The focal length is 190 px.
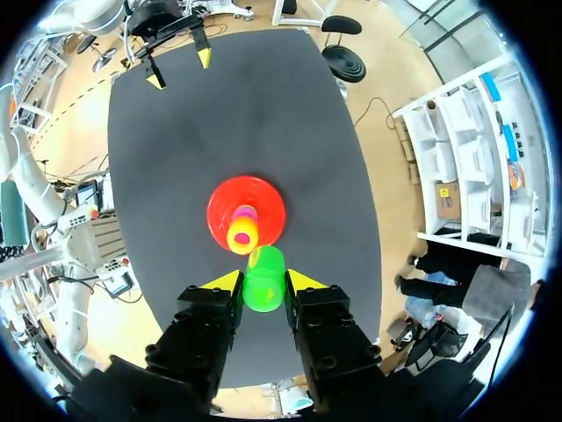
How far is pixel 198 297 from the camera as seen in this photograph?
91 millimetres

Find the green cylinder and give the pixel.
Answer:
(264,278)

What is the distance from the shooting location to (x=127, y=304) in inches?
43.02

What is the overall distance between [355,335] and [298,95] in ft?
1.589

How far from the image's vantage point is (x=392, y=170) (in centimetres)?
122.9

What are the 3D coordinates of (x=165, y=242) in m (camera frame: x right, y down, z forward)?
(-0.255, 0.089, 0.394)

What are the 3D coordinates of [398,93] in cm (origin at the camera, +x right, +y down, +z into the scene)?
(121.2, -106.4, 121.0)

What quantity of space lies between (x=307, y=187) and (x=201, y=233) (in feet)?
0.869

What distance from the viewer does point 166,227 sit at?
15.48 inches

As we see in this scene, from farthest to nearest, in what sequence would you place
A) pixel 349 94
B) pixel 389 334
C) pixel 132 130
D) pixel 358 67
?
pixel 389 334 → pixel 349 94 → pixel 358 67 → pixel 132 130

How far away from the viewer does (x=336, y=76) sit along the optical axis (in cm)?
84.5

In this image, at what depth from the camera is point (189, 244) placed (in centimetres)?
40.0

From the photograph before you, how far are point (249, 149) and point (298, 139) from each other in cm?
11.5

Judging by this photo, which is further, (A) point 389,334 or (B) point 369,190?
(A) point 389,334

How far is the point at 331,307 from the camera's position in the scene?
0.288 ft

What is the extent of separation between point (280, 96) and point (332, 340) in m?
0.477

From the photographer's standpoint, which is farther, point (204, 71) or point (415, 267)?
point (415, 267)

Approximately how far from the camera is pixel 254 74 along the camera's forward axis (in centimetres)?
39.7
